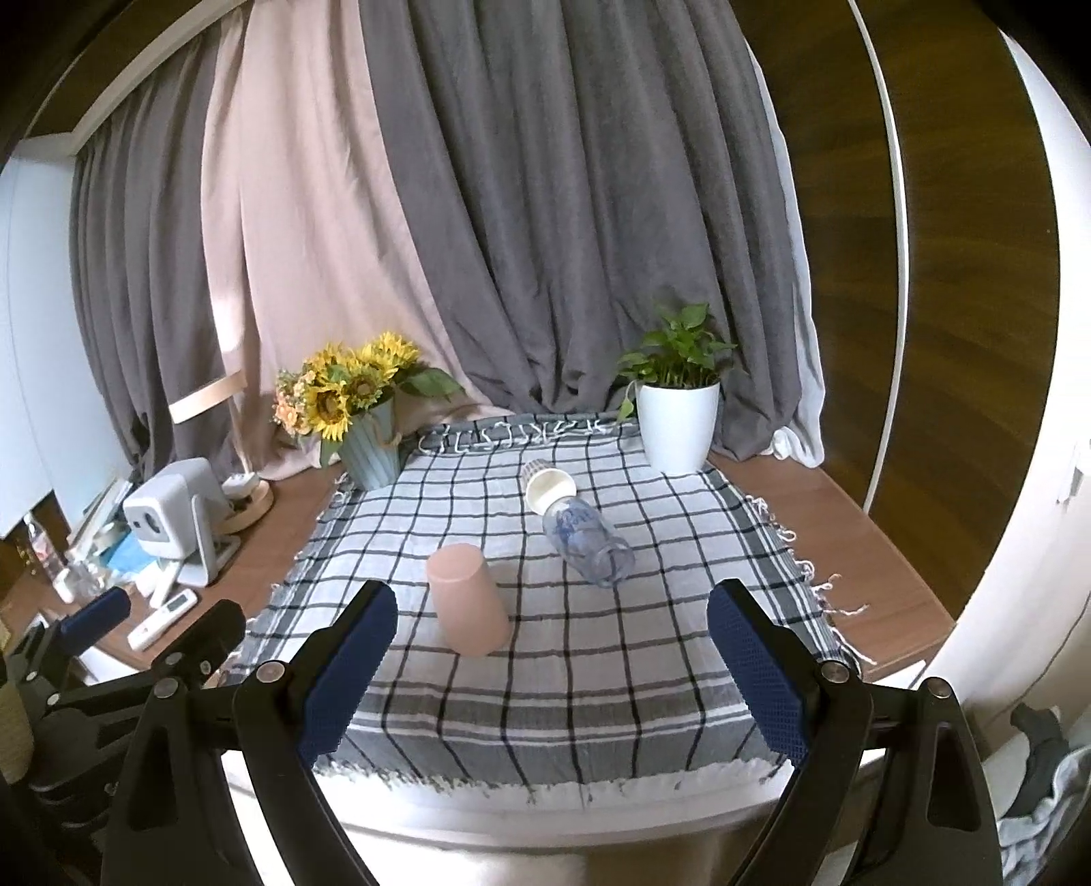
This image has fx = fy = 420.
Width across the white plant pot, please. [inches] 4.8
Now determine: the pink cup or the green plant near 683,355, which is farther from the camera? green plant
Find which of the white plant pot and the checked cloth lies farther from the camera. white plant pot
